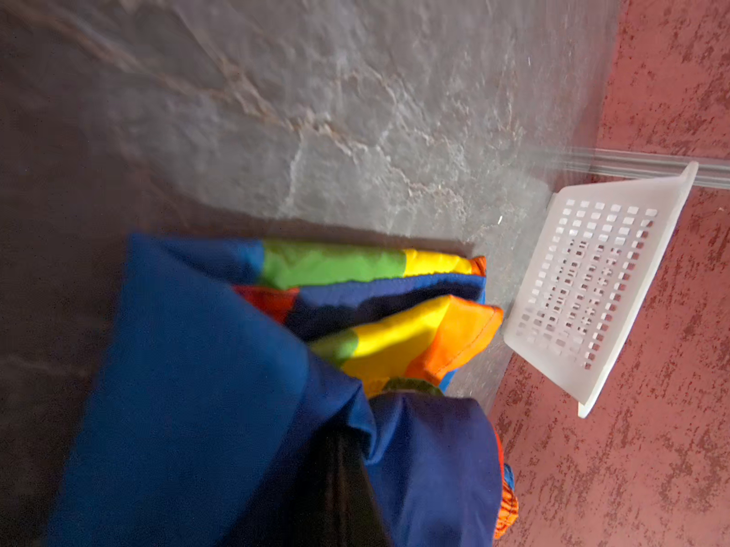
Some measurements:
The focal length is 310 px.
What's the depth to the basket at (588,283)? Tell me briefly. That's 14.0 inches.
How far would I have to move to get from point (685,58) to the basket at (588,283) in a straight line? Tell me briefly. 12.3 inches or so.
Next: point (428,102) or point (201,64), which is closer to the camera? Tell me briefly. Pretty sure it's point (201,64).
